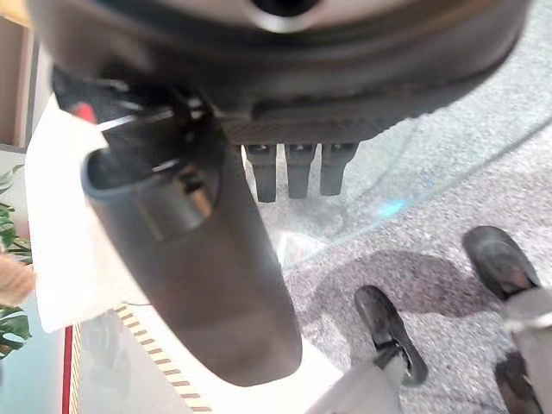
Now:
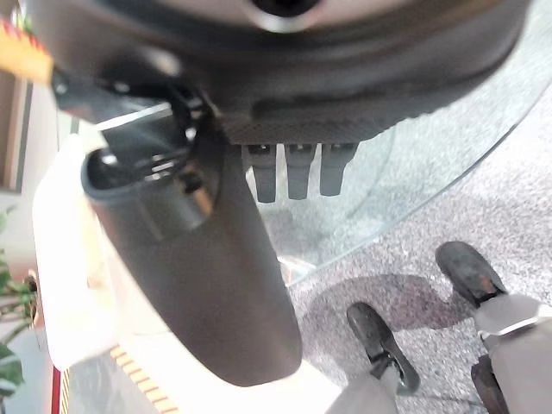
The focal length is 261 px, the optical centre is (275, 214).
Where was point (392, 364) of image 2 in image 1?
[399, 353]
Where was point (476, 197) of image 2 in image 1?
[518, 177]
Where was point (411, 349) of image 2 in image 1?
[422, 340]
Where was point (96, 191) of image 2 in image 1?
on the gripper
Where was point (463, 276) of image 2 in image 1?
[492, 267]
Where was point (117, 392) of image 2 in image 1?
[124, 350]
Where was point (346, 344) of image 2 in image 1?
[351, 327]
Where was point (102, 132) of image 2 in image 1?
on the gripper
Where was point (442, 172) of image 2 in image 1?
[482, 145]
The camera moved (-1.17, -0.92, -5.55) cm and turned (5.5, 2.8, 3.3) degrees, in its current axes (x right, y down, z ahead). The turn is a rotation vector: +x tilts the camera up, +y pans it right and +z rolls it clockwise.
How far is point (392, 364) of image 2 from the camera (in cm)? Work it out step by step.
In image 1: (399, 353)
Lens distortion: small
Corrected for the turn = (399, 353) rotated by (-5.5, -2.8, -3.3) degrees = (399, 376)
Shift in y = 376 - 364 = 12 px
Pixels from centre = 376 - 214 = 162 px
Depth = (focal length · move down - pixels from centre · move ahead) / shift = (261 · (-0.92) - 162 · (-5.55)) / 12 = (-240.12 - (-899.1)) / 12 = 658.98 / 12 = 54.9 cm
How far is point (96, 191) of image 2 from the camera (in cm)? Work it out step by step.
In image 1: it moves with the camera, so can't triangulate
Estimated depth ≈ 6.3 cm
